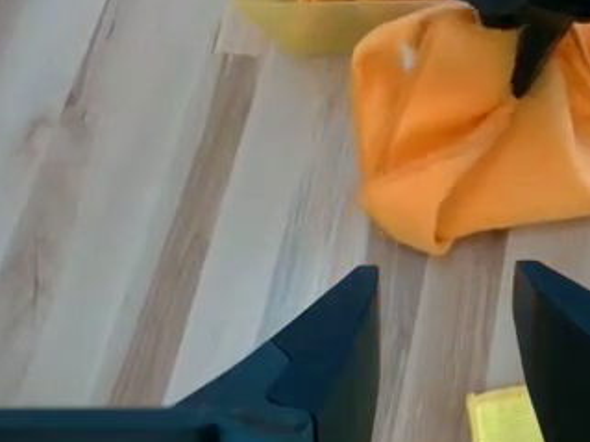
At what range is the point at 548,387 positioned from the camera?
85 millimetres

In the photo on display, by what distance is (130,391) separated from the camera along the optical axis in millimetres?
365

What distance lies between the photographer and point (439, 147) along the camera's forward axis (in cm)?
32.2

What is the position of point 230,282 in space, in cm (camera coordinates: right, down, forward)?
(-3.7, 3.6, 36.8)

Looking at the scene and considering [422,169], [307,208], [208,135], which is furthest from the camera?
[208,135]

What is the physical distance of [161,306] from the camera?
37.4cm

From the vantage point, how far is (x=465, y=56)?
300 mm

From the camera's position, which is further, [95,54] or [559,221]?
[95,54]

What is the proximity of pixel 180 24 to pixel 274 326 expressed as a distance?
0.725 feet

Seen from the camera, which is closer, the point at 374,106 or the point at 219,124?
the point at 374,106

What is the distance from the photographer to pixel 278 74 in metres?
0.40

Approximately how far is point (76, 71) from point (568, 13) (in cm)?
33.4

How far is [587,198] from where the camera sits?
30.4 centimetres

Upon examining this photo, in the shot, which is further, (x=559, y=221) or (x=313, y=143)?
(x=313, y=143)

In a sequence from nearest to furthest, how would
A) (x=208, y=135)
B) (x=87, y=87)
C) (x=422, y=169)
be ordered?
(x=422, y=169) < (x=208, y=135) < (x=87, y=87)

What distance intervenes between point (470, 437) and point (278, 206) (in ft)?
0.56

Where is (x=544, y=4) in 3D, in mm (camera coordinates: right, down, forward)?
(105, -91, 235)

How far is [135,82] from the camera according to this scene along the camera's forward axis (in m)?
0.42

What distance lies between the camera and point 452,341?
12.83 inches

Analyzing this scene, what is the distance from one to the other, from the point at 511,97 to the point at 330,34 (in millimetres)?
122

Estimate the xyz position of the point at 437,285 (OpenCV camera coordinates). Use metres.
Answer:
(0.081, 0.037, 0.336)

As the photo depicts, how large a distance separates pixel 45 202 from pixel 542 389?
38.2cm

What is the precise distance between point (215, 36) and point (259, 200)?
0.13 m
